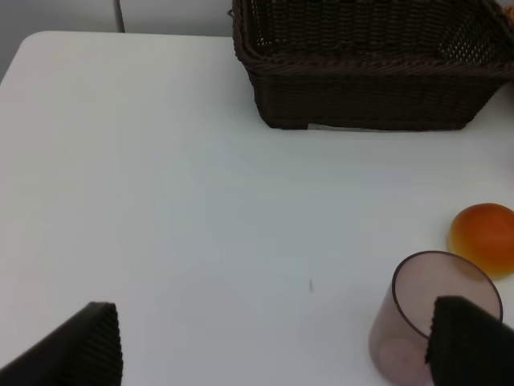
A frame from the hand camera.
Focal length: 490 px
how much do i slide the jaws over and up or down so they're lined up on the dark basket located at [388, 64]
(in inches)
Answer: Translate 4.7 inches right and 0.3 inches up.
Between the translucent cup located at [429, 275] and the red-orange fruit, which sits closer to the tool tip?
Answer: The closer one is the translucent cup.
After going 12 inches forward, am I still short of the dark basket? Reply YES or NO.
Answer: YES
